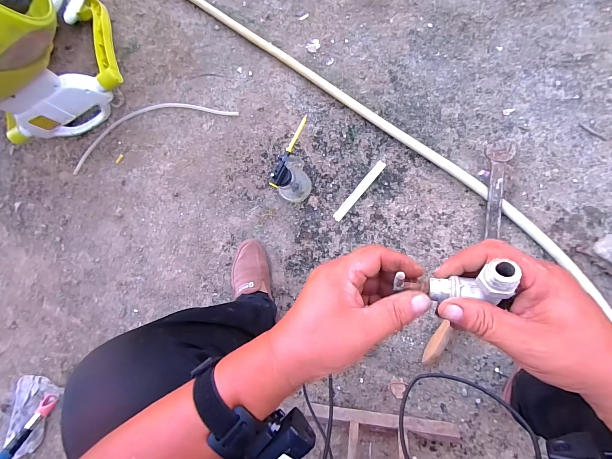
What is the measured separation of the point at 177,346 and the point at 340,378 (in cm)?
46.9

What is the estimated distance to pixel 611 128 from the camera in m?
0.608

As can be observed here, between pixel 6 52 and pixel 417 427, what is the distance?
41.53 inches

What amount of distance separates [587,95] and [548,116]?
7.6 cm

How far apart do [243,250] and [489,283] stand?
0.627 m

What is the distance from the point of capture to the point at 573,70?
629 millimetres

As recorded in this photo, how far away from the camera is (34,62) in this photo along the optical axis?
2.044 feet

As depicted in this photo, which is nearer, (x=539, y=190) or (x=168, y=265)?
(x=539, y=190)

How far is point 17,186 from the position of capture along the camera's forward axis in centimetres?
97.6

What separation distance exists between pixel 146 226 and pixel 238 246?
0.963 feet

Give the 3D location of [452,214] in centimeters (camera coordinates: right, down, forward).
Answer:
(32.3, -3.4, 68.1)

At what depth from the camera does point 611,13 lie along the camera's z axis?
61.5 centimetres

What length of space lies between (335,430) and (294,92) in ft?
2.714

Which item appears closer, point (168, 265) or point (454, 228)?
point (454, 228)

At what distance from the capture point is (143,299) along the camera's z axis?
2.914 ft

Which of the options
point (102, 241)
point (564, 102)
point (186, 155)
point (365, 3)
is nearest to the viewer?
point (564, 102)

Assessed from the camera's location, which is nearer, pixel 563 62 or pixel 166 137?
pixel 563 62

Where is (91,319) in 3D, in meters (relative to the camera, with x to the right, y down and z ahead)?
(-0.655, 0.276, 0.941)

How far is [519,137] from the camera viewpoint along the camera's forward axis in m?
0.650

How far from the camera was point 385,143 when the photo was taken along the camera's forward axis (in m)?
0.724

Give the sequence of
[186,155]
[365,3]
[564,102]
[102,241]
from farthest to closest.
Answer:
[102,241] > [186,155] > [365,3] > [564,102]

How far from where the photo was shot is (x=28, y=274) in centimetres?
101.2

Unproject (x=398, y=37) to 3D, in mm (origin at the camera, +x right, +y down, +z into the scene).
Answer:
(215, -447, 719)
